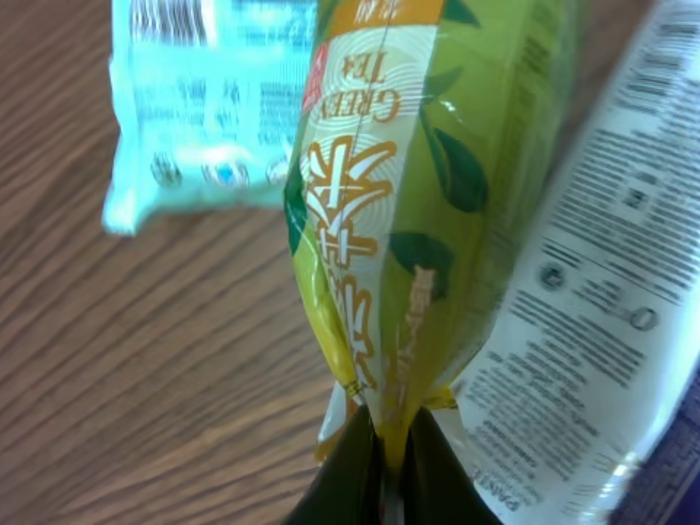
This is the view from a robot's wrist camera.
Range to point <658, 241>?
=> 10.9 cm.
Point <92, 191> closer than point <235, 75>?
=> No.
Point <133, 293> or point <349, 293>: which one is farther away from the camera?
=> Point <133, 293>.
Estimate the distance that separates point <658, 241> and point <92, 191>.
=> 20.0 cm.
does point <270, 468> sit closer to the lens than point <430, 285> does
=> No.
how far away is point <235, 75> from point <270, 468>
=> 14.7 cm.
